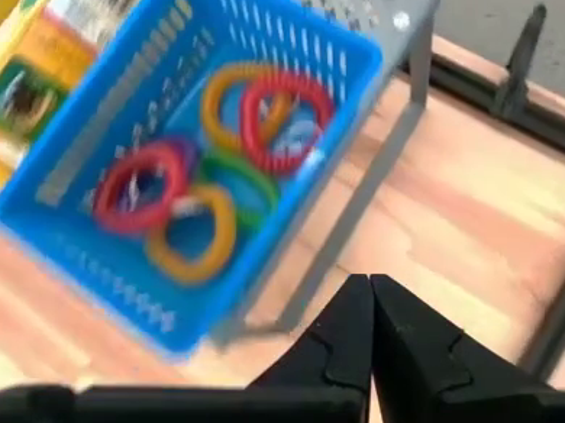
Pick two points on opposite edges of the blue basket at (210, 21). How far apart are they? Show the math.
Actual size ≈ 15.0 cm
Edge pixels: (88, 291), (300, 6)
Apparent size = √((300 - 88)² + (291 - 6)²) = 355 px
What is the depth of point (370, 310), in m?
0.083
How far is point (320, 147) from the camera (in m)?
0.196
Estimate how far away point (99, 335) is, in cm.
40.6
